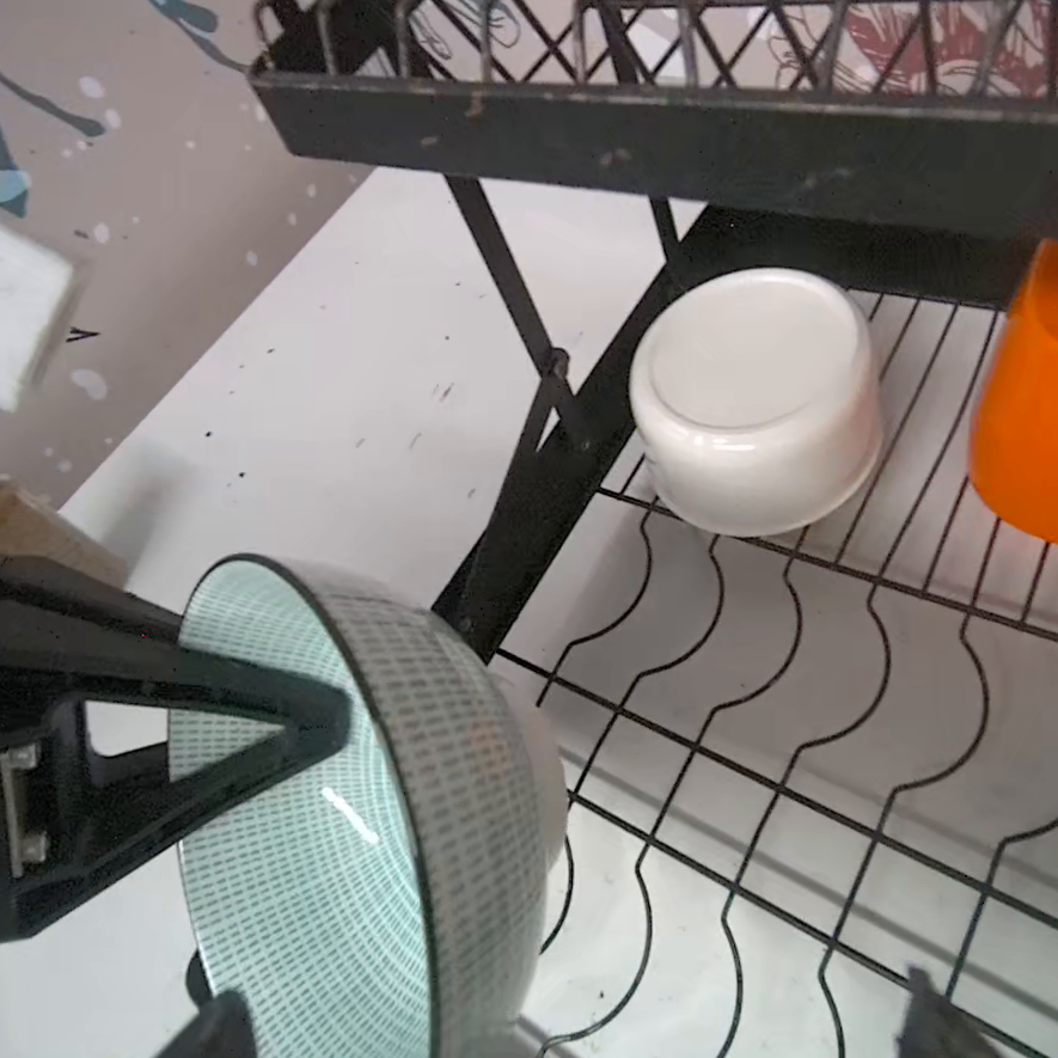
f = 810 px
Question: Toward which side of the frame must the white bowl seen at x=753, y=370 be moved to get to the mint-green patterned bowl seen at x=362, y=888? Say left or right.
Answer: left

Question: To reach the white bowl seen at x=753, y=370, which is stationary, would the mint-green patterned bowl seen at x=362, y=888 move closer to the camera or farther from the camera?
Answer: farther

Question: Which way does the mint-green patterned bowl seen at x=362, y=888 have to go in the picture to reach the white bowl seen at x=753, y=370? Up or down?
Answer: up

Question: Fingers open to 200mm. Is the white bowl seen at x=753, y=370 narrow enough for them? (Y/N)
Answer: Y

